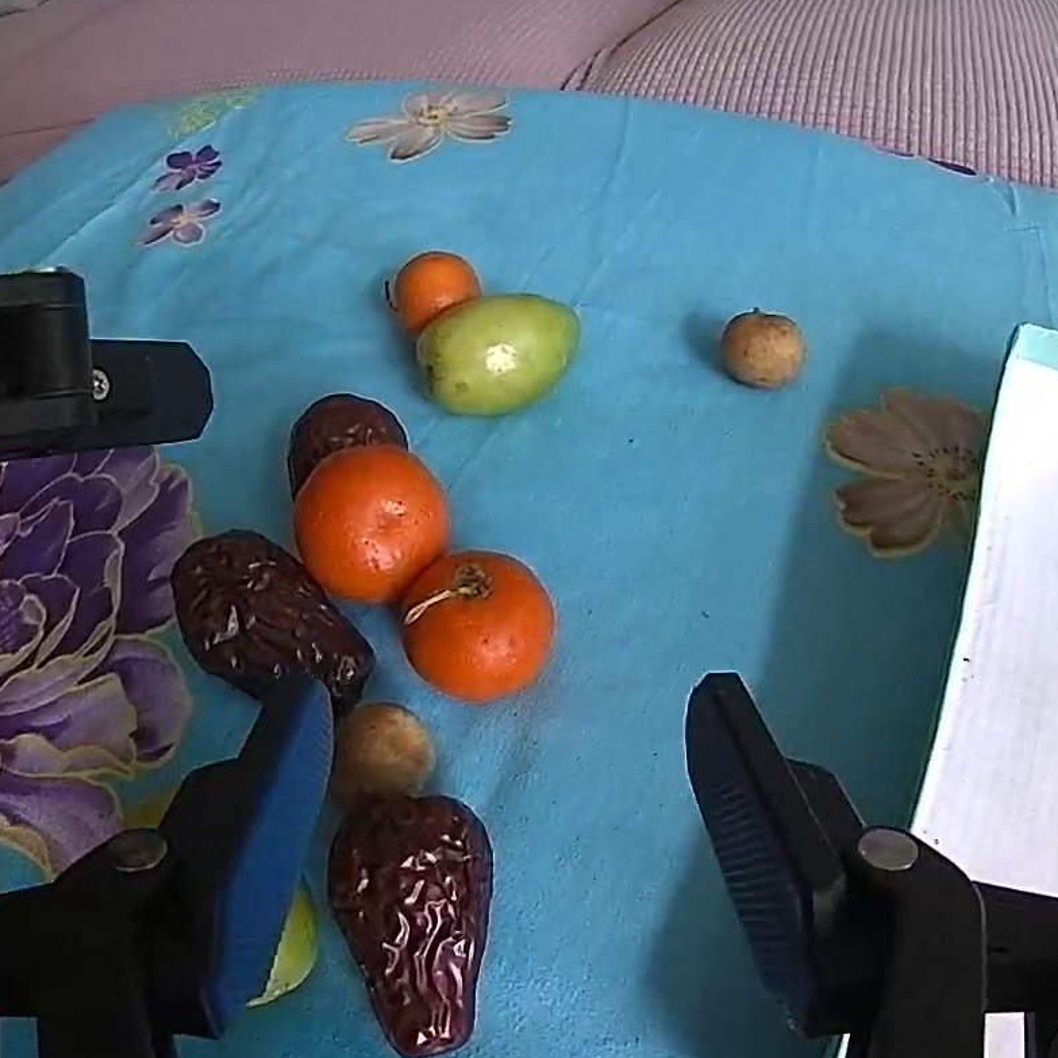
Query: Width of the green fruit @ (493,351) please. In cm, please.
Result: 4.7 cm.
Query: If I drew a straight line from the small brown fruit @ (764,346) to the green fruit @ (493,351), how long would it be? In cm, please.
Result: 8.1 cm.
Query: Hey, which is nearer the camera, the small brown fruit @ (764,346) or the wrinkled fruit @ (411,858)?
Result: The wrinkled fruit.
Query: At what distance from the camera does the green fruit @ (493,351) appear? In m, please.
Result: 0.242 m.
